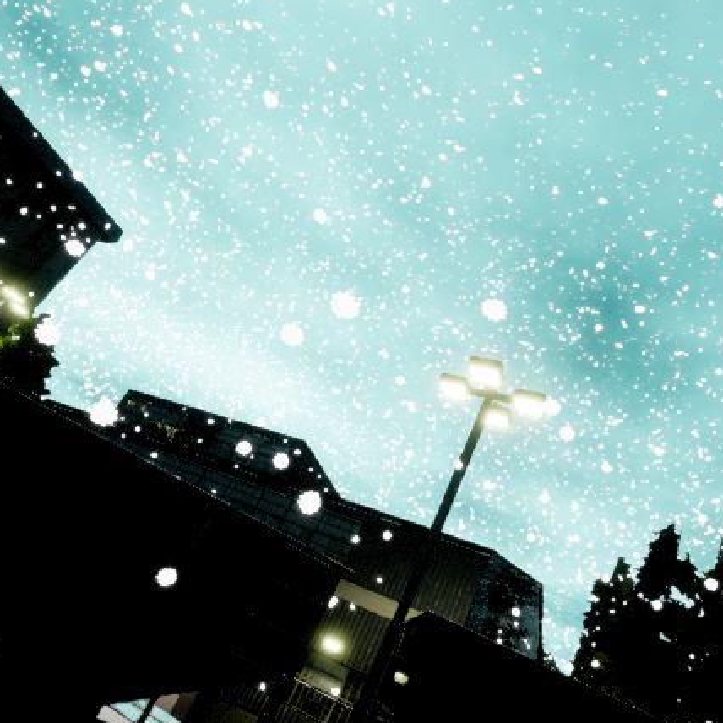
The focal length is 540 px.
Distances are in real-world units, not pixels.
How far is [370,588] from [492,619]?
14.9 ft

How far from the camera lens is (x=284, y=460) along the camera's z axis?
568cm

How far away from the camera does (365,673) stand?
1342cm

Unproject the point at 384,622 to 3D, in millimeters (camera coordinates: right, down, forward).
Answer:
(640, 7111, 14055)

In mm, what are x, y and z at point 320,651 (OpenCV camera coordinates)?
(-1106, 7913, 14157)

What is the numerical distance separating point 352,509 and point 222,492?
16.5ft

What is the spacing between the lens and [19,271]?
24.3 m

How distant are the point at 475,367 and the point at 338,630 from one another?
848 centimetres

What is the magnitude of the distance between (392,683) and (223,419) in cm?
1958

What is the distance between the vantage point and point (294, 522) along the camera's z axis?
671 inches

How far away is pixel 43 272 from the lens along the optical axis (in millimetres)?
24580

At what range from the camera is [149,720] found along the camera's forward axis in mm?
14903

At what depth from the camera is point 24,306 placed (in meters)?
22.4

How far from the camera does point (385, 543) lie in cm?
1545

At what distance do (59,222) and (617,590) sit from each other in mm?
31747

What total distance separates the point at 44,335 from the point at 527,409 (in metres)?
10.8

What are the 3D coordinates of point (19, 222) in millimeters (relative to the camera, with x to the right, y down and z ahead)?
(-13811, -5527, 24068)

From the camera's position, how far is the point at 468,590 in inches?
545
